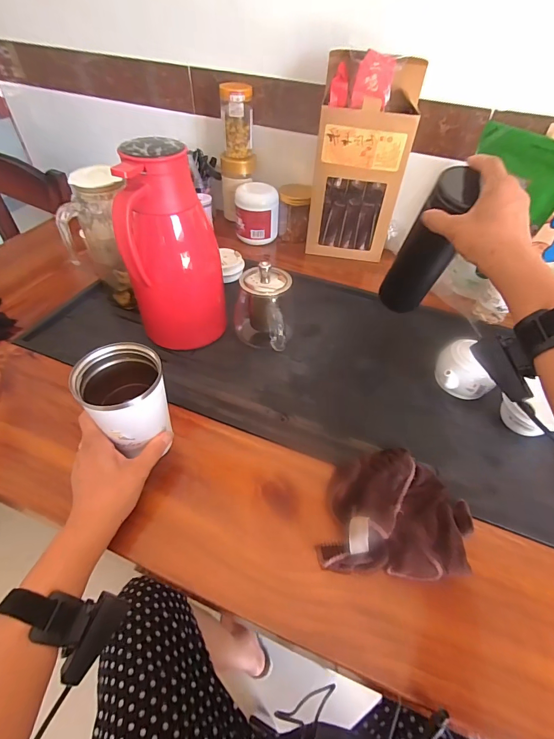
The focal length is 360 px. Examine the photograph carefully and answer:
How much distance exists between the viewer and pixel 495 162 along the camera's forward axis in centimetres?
35.6

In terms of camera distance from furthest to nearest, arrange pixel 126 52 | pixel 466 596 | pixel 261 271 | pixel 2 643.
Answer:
pixel 126 52
pixel 261 271
pixel 466 596
pixel 2 643

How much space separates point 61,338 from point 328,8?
1.00 m

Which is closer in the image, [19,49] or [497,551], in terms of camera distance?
[497,551]

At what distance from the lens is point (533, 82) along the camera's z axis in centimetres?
99.0

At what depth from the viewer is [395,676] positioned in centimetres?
30.5

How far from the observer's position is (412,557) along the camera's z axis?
1.091 ft

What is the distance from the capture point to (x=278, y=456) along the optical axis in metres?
0.44

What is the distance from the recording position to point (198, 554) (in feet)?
1.21

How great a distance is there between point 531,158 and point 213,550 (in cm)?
66.6

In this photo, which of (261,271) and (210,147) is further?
(210,147)

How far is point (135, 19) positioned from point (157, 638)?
104.9 centimetres

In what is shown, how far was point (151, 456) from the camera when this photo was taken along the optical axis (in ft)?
1.24

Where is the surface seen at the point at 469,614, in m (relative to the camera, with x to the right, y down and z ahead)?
(0.188, 0.239, 0.339)

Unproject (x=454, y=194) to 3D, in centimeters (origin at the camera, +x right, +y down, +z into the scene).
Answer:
(20.3, -19.9, 40.6)

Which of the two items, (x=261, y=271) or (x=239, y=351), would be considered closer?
(x=261, y=271)

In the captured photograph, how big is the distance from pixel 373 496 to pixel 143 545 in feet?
0.83

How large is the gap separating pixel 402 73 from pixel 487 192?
334mm

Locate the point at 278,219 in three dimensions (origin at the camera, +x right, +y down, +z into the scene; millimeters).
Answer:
(3, -315, 753)

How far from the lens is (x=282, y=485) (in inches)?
16.30

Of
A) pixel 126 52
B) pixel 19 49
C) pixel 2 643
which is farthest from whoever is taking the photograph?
pixel 19 49

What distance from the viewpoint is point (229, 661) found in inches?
26.23

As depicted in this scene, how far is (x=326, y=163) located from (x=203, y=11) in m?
0.35
